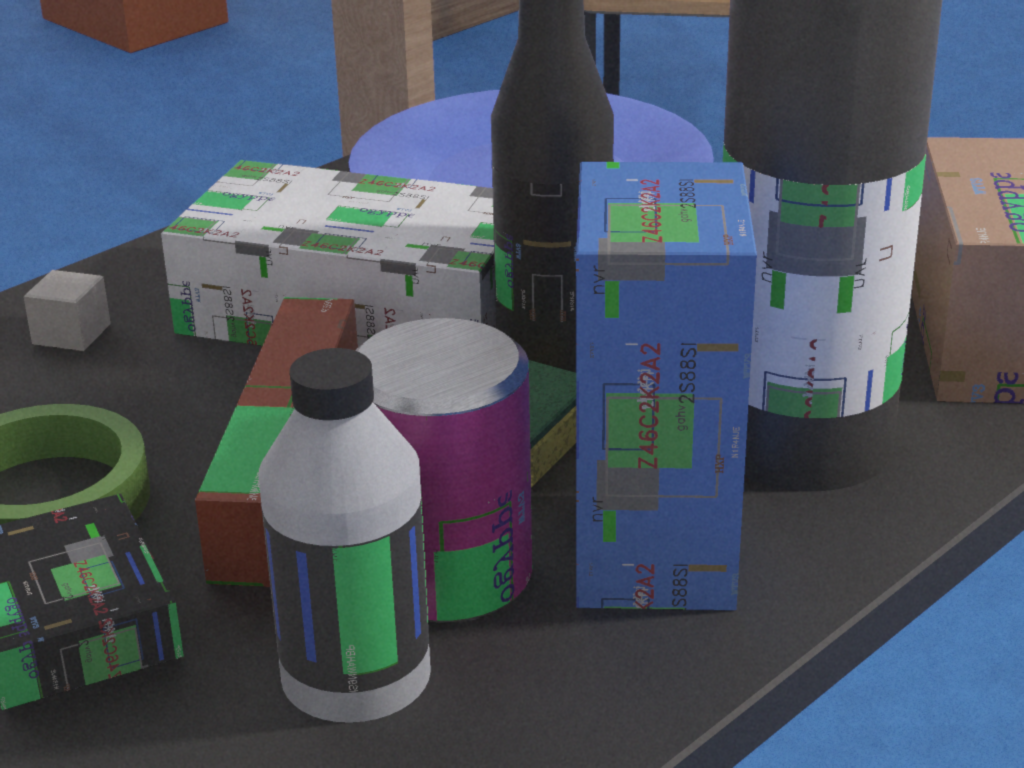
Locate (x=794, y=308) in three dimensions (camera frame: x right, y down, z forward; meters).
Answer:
(0.124, -0.033, 0.771)

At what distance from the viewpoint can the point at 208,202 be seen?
3.144 feet

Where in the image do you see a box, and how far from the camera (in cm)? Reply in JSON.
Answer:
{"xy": [329, 250], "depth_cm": 90.5}

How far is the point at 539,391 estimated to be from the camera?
84.5cm

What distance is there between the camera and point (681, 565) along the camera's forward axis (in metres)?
0.731

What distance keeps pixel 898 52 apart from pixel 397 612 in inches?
11.88

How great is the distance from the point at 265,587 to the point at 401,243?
224 millimetres

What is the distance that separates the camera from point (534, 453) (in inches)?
32.08

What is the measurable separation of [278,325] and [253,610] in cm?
17.5

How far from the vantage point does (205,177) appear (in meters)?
3.101

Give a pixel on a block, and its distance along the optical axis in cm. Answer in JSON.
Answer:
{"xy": [67, 310], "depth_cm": 93.2}

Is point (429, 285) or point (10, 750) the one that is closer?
point (10, 750)

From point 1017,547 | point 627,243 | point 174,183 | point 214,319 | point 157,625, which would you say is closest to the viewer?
point 627,243

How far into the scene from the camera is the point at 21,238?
290.3 cm

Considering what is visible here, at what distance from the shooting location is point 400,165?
3.685ft

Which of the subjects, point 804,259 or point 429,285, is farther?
point 429,285

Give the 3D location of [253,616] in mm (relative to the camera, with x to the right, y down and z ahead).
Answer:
(-109, 98, 745)

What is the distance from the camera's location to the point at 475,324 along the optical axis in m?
0.733

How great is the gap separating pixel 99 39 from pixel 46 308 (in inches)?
115.20
